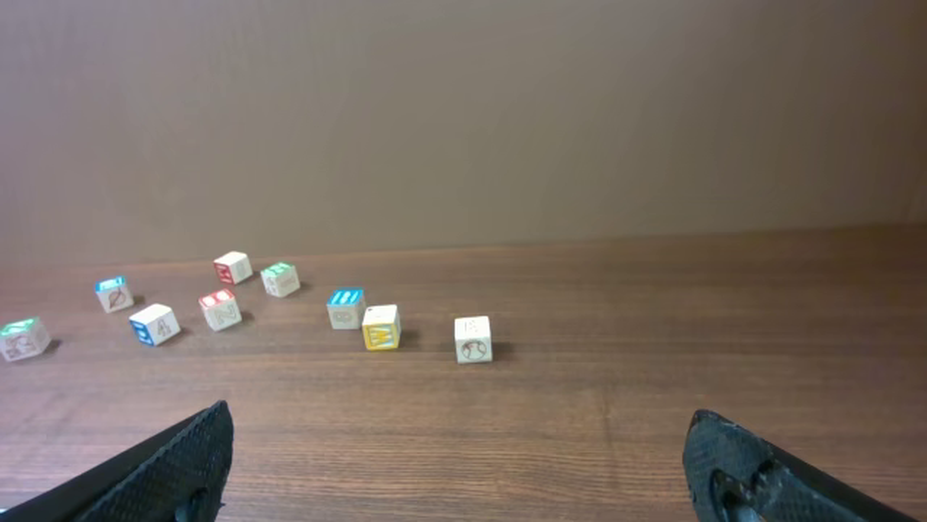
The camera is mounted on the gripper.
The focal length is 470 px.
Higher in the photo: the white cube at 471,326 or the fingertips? The white cube at 471,326 is higher in the photo.
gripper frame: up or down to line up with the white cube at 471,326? In gripper coordinates, pointing straight at the white cube at 471,326 requires the gripper to move down.
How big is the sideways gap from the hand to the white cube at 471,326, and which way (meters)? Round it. 0.01 m to the right to line up with the white cube at 471,326.
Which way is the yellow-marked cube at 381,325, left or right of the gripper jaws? I'd say left.
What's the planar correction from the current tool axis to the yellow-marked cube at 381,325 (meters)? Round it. Aligning the claw with the yellow-marked cube at 381,325 in gripper coordinates takes 0.07 m to the left and 0.16 m down.
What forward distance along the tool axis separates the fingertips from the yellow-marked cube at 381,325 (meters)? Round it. Close to 0.30 m.
